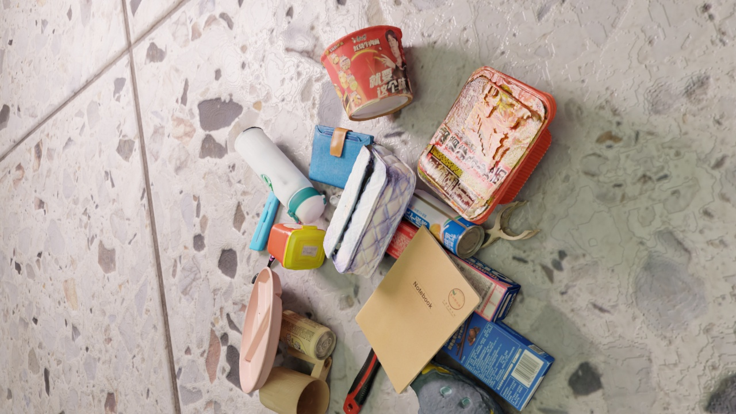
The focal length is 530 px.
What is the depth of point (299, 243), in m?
0.92
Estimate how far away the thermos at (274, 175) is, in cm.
98.6
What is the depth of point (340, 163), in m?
0.91
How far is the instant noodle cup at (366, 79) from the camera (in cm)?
83.5
